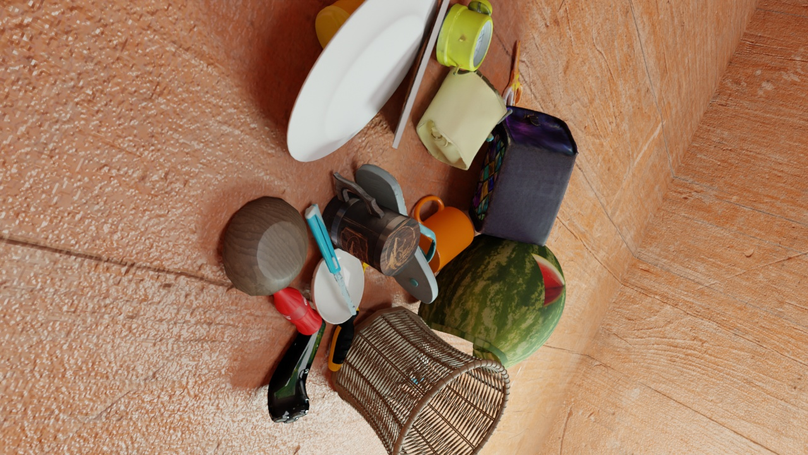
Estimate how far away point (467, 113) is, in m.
0.82
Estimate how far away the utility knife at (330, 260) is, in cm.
76.6
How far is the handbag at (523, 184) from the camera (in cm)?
100.8
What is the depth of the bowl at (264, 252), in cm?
66.2
